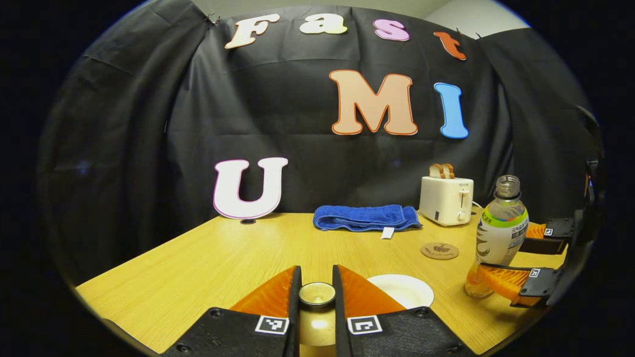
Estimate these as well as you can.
**Question:** which one closer to camera, the spot at pixel [338, 98] or the lid near [317, 294]?
**Answer:** the lid near [317, 294]

**Question:** Along the viewing direction, how far away is the spot at pixel [174, 185]? A rough figure will do.
**Answer:** about 67 cm

**Question:** What depth would a depth sensor at the camera report for the spot at pixel [448, 238]? A rough figure will do.
**Answer:** about 42 cm

**Question:** Compute the depth of the spot at pixel [451, 68] in camera coordinates. A rough figure will do.
**Answer:** about 67 cm

**Question:** How long would a straight line from the spot at pixel [448, 238] to the lid near [317, 294] be? A rough figure will do.
**Answer:** about 50 cm

**Question:** What's the distance to the spot at pixel [214, 146] from the camera position? A rough figure will do.
**Answer:** about 78 cm

